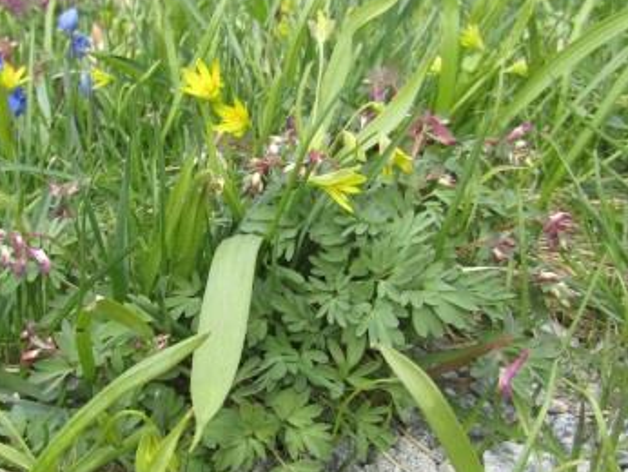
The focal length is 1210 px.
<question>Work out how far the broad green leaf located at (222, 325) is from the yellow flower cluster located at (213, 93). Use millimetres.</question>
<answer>The distance from the broad green leaf located at (222, 325) to the yellow flower cluster located at (213, 93) is 148 millimetres.</answer>
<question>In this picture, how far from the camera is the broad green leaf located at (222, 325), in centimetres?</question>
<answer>The distance between the lens and the broad green leaf located at (222, 325) is 42.5 centimetres.</answer>
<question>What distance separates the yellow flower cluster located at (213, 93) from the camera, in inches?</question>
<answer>From where the picture was taken, the yellow flower cluster located at (213, 93) is about 21.1 inches away.</answer>
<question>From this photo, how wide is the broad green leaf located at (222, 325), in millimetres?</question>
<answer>The real-world width of the broad green leaf located at (222, 325) is close to 18 millimetres.</answer>
